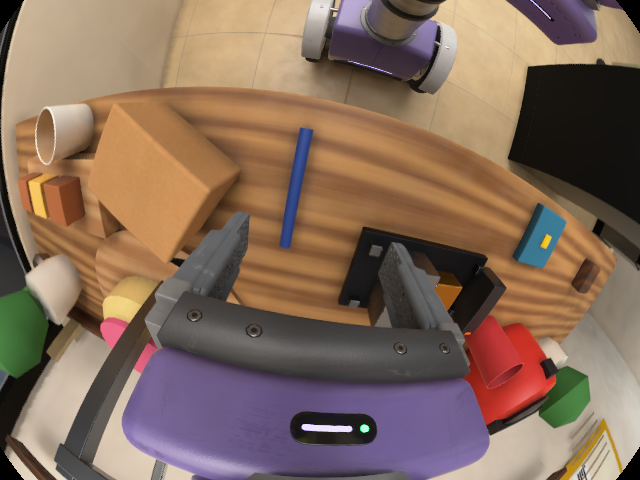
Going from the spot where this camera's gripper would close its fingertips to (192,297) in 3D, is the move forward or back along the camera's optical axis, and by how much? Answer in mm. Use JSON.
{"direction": "back", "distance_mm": 93}

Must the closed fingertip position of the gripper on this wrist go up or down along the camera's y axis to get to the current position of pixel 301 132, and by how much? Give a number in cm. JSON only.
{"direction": "up", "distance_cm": 12.6}

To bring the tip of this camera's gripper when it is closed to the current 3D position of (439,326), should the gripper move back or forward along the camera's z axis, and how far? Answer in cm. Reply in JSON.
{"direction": "back", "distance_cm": 6.9}

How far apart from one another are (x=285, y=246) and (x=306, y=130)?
0.155 m

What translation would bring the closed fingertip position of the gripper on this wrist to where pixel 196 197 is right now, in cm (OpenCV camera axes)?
(-11.4, -4.3, 3.7)

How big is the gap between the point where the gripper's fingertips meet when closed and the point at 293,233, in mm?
171

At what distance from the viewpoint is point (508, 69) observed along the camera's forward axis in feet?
2.439

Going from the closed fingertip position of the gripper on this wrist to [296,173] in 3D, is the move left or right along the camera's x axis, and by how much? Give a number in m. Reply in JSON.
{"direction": "left", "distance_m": 0.027}

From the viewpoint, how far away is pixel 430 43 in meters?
0.508

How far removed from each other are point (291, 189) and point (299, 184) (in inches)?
0.46

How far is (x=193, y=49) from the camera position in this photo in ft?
2.502

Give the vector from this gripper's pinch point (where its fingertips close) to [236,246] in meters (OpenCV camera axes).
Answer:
(-0.042, 0.000, -0.041)

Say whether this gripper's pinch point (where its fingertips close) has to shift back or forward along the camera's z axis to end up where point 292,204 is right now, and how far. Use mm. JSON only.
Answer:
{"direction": "forward", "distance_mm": 129}

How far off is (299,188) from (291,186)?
10 mm

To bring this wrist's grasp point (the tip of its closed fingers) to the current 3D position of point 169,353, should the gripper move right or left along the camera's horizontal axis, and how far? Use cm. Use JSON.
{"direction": "left", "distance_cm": 3.5}

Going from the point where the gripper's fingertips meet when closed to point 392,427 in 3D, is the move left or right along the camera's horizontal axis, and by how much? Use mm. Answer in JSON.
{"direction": "right", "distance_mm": 18}

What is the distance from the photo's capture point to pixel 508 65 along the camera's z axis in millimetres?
730

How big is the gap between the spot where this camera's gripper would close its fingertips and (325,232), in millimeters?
166

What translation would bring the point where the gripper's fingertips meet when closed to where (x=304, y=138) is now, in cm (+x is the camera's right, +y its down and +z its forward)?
(-1.7, -11.9, 9.0)

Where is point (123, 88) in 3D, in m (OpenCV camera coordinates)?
(-0.866, -0.668, 0.584)
